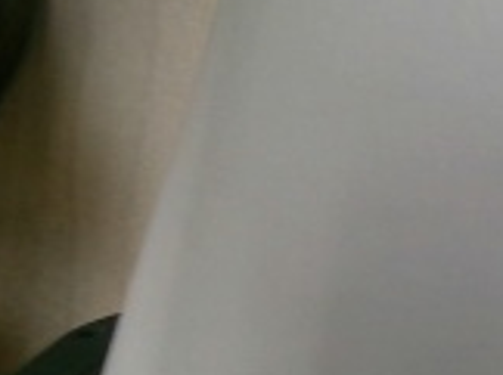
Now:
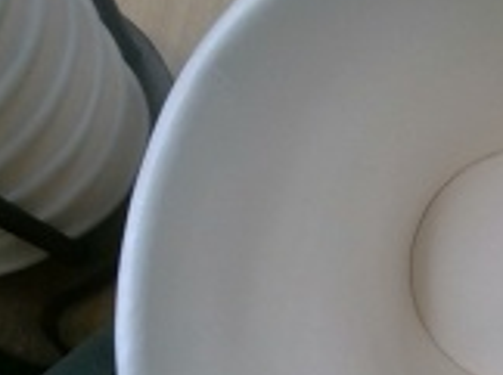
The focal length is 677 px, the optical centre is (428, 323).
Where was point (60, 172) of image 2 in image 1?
out of view
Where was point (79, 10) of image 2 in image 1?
out of view
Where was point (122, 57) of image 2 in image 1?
out of view
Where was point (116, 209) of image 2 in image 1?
out of view
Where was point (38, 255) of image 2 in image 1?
out of view
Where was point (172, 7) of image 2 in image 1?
out of view
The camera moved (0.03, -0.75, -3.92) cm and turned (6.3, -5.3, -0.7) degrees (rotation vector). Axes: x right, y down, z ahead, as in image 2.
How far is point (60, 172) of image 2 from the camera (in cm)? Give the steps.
Same point in image 1: out of view, so can't triangulate
Estimated depth ≈ 16.6 cm
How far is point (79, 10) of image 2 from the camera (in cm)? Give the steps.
Same point in image 1: out of view, so can't triangulate
Estimated depth ≈ 16.0 cm
